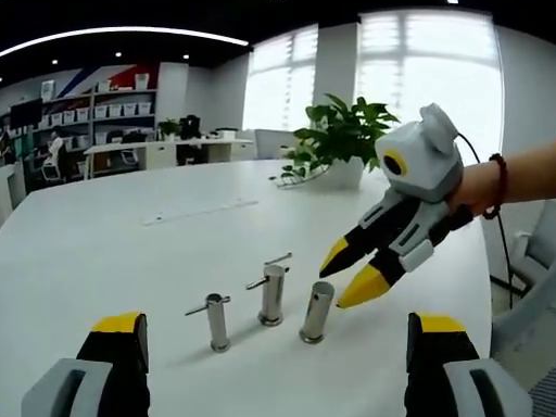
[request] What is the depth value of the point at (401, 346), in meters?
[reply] I'd estimate 0.18 m.
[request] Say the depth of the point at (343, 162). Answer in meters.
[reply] About 0.80 m from the camera.
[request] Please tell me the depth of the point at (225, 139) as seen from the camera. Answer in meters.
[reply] Its depth is about 3.52 m.
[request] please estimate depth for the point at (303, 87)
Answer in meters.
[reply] The depth is 3.27 m.
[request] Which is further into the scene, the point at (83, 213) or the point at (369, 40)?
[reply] I think the point at (369, 40).
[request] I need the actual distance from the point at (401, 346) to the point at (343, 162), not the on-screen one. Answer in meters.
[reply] The distance is about 0.70 m.
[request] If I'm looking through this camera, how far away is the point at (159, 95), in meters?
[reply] Maybe 4.46 m.
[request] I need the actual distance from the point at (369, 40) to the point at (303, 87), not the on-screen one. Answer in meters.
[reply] Looks like 1.35 m.
